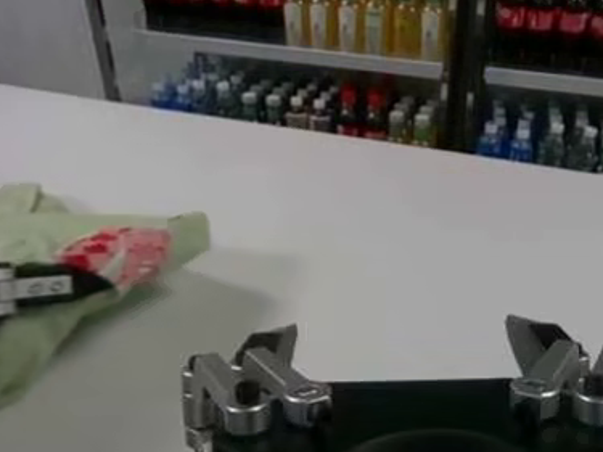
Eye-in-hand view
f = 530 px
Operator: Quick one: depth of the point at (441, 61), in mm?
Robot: approx. 1272 millimetres
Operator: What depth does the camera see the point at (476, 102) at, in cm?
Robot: approx. 124 centimetres
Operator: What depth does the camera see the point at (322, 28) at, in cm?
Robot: approx. 137 centimetres
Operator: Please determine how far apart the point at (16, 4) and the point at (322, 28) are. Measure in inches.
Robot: approx. 68 inches
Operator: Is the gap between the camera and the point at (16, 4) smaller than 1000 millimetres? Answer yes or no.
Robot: no
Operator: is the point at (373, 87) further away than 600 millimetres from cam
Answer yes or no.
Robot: yes
